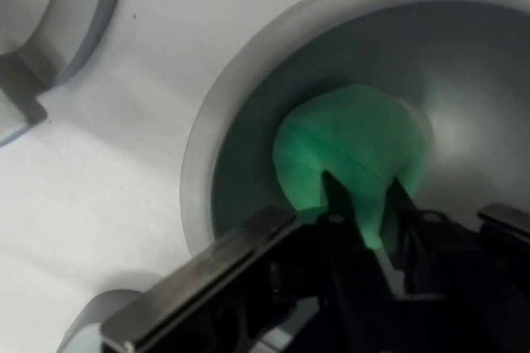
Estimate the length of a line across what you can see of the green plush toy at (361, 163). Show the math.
True size ≈ 5.5 cm
Edges: (278, 127), (418, 188)
Size in pixels = √((418 − 278)² + (188 − 127)²) = 153 px
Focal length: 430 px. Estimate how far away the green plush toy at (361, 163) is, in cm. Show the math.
Distance from the camera = focal length × true size ÷ size in pixels = 430 × 5.5 ÷ 153 = 15.5 cm
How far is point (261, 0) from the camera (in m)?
0.130
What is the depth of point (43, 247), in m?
0.167
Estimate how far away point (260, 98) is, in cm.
14.3
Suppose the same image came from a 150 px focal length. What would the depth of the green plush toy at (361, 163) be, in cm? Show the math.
Distance from the camera = focal length × true size ÷ size in pixels = 150 × 5.5 ÷ 153 = 5.4 cm
